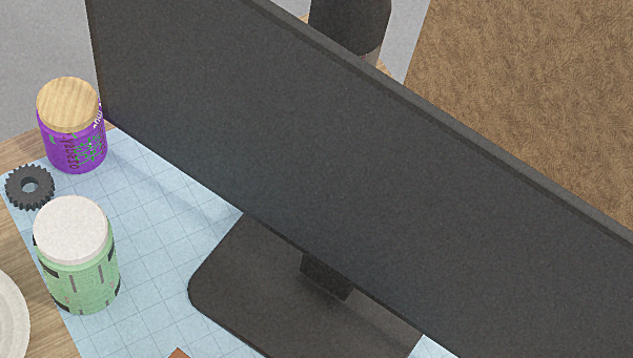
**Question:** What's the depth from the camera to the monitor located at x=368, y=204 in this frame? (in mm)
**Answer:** 814

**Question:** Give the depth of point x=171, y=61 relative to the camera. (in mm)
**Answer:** 833

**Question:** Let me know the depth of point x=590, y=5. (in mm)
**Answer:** 1068

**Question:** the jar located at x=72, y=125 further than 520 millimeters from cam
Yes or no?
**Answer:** yes

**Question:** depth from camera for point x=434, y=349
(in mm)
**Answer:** 1018

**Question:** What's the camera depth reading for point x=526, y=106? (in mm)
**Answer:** 1262

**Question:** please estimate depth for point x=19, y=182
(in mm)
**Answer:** 1041

